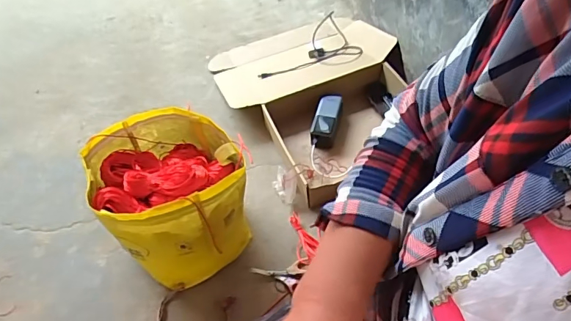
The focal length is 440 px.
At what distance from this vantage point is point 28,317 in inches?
32.71

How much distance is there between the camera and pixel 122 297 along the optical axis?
0.84 metres

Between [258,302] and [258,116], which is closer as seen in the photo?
[258,302]

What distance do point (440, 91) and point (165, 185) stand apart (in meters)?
0.49

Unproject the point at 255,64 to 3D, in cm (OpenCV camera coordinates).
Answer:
(-7.9, -25.7, 117.7)

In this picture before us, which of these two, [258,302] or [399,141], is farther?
[258,302]

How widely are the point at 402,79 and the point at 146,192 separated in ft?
2.13

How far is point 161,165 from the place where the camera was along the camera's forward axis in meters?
0.77

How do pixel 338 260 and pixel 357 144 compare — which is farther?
pixel 357 144

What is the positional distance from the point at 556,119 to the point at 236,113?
34.06 inches

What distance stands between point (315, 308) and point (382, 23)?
92.9 centimetres

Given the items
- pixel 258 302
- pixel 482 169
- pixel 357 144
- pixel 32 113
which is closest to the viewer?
pixel 482 169

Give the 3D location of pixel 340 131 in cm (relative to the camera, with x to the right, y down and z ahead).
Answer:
(12.7, -6.7, 102.6)

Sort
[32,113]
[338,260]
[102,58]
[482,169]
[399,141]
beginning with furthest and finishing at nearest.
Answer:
[102,58] > [32,113] > [399,141] > [338,260] > [482,169]

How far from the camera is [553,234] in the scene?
0.24 meters

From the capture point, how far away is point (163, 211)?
665 millimetres

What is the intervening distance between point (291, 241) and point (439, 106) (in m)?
0.58

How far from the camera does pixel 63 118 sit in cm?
112.4

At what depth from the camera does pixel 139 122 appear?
783 mm

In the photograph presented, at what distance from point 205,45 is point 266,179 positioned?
1.607ft

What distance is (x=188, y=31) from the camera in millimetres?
1309

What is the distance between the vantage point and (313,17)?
1259 millimetres

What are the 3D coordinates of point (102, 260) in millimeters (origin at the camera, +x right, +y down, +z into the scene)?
(-371, 203, 895)
